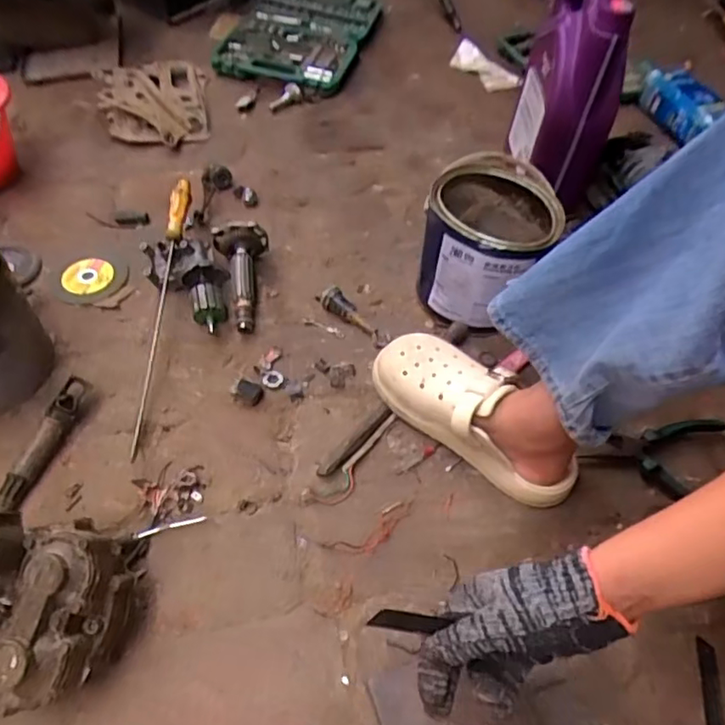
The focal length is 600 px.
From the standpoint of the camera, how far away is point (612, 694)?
0.546 metres

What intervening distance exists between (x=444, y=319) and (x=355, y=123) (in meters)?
0.426

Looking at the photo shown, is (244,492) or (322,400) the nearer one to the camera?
(244,492)

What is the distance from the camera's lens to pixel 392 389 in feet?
2.171

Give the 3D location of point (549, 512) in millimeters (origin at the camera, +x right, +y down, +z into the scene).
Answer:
(205, 164, 653)

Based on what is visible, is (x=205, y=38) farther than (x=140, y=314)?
Yes

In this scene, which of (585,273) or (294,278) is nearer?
(585,273)

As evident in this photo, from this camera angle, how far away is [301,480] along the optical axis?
649mm

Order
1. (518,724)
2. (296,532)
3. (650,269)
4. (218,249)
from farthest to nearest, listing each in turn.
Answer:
(218,249)
(296,532)
(518,724)
(650,269)

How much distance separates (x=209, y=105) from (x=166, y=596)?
2.533 feet

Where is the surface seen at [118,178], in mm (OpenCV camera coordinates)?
(-363, -274, 886)

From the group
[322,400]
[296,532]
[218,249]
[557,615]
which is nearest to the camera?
[557,615]

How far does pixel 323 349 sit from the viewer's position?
736 mm

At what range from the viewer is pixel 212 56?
1.036 meters

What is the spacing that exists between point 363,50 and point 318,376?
0.699 m

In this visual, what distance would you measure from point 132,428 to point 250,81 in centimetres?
64.8

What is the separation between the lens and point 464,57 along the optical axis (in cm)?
112.9

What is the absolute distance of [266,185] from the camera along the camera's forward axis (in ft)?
2.902

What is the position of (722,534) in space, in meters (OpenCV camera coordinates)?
(0.216, 0.103, 0.358)

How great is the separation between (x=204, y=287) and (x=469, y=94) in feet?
2.252

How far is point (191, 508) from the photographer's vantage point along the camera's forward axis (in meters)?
0.615

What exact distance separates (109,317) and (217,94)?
47.7cm

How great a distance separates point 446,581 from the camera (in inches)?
23.86
